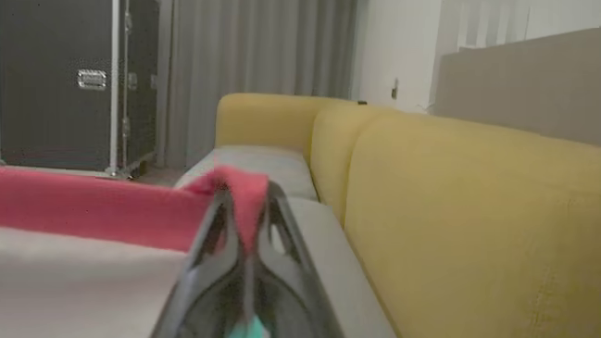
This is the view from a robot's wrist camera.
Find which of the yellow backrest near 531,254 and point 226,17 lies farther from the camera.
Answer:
point 226,17
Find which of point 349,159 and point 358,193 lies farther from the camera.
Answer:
point 349,159
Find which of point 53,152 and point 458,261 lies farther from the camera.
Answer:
point 53,152
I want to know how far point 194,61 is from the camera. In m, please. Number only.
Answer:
3.51
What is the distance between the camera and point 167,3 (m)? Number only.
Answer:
3.43
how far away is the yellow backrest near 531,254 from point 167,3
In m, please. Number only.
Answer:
3.45
